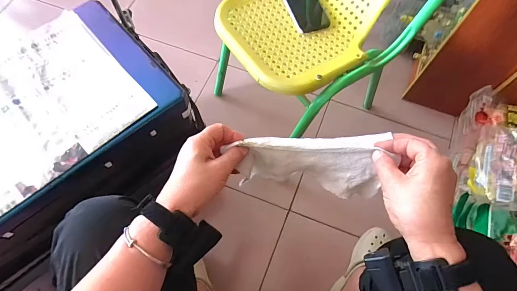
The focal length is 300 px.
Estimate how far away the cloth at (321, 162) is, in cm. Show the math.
Endpoints: (226, 145), (389, 140)
Physical size ≈ 22.2 cm
Size in pixels = √((389 - 226)² + (145 - 140)²) = 163 px
Depth = focal length · physical size / size in pixels = 300 · 22.2 / 163 = 40.9 cm
